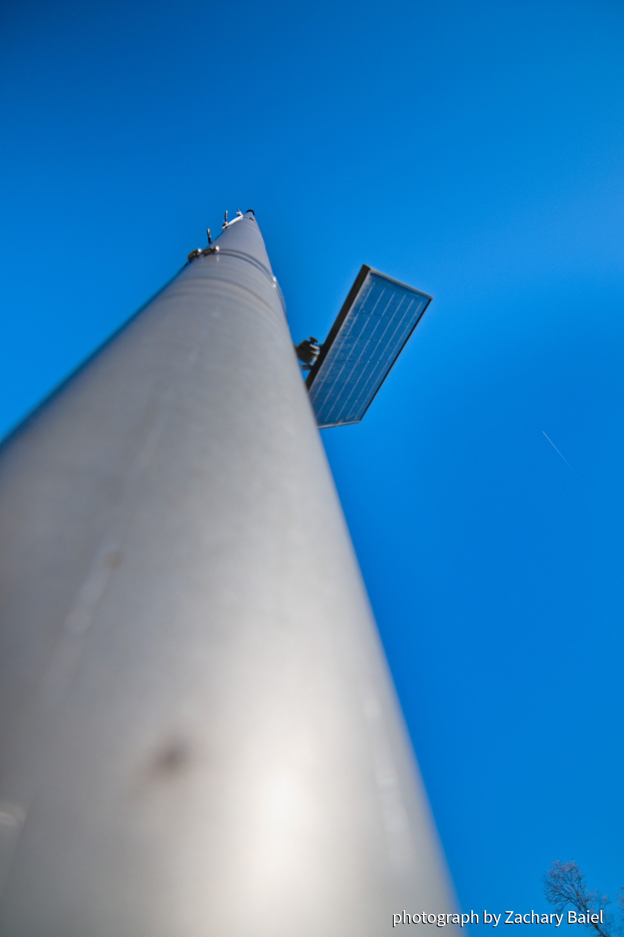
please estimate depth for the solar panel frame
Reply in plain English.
The camera is 3.28 m from the solar panel frame.
